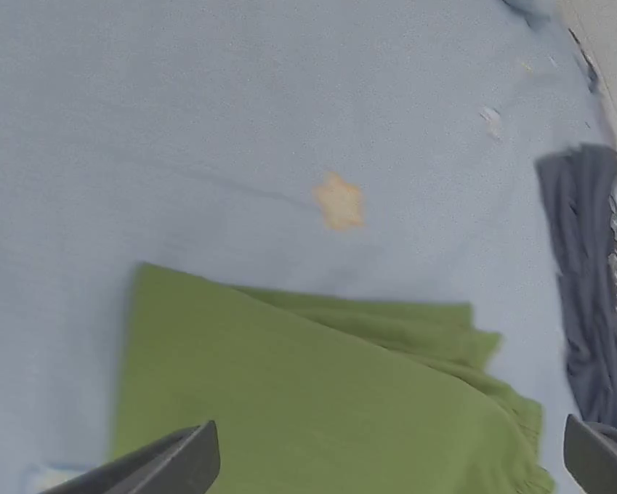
Q: At what distance from the camera does the point at (315, 62) appear? Round it.
A: 25 cm
Q: At what distance from the camera does the point at (155, 422) appear? Round it.
A: 14 cm
Q: At what distance from the camera does the point at (57, 298) appear? Round it.
A: 14 cm
Q: At what distance from the camera does the point at (77, 266) appear? Round it.
A: 15 cm
Q: At what distance from the camera does the point at (78, 131) appear? Round it.
A: 16 cm
